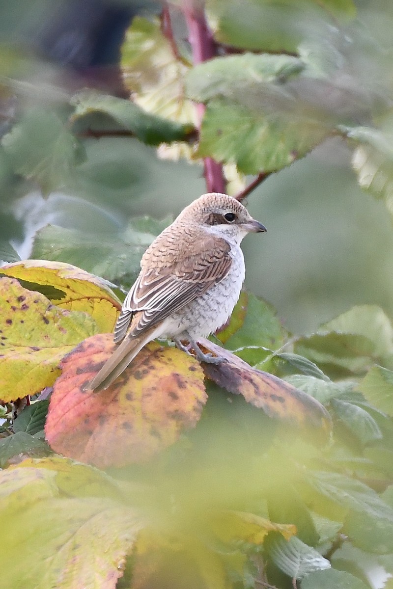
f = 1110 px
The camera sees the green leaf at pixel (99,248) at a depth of 0.816 m.
